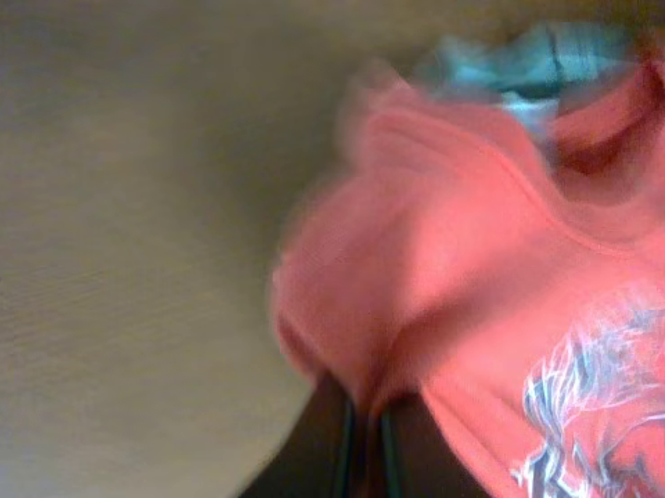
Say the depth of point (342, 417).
about 7.1 cm
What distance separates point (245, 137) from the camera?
about 27.8 cm
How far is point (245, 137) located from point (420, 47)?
about 12.1 cm
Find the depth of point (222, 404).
about 27.9 cm
